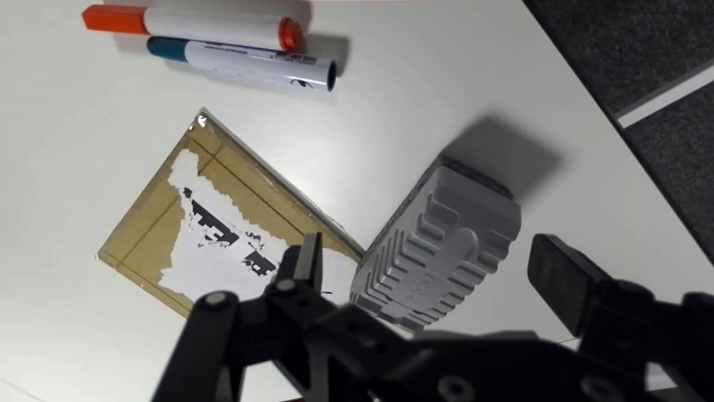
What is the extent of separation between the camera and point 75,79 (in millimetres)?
289

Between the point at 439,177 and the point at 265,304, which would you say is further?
the point at 439,177

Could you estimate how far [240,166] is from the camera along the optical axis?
0.966ft

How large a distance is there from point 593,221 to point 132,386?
82.5cm

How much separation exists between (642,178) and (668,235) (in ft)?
0.160

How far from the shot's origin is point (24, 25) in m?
0.271

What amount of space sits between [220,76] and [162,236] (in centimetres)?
20.5

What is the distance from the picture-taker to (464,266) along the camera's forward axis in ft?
0.724

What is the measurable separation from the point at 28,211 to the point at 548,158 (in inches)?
20.68

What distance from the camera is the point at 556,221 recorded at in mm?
250

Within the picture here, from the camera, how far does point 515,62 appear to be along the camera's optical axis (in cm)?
19.7

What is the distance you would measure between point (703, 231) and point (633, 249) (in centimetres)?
109.0

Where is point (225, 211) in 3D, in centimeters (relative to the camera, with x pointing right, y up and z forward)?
(-11.0, -1.0, 33.2)

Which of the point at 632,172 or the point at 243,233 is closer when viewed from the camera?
the point at 632,172

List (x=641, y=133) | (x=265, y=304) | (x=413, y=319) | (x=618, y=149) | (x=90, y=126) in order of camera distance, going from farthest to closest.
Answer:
(x=641, y=133) → (x=90, y=126) → (x=413, y=319) → (x=618, y=149) → (x=265, y=304)

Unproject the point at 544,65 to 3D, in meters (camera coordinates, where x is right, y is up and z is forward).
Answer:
(0.098, 0.069, 0.194)

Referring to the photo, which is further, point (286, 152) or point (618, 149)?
point (286, 152)

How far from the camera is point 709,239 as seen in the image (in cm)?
103.0

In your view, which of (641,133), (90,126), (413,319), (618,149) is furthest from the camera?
(641,133)

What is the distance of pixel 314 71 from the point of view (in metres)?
0.213

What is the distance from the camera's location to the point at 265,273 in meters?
0.374

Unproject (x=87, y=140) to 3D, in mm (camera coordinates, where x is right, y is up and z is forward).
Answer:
(-227, 51, 329)

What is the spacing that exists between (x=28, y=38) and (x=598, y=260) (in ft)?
1.419
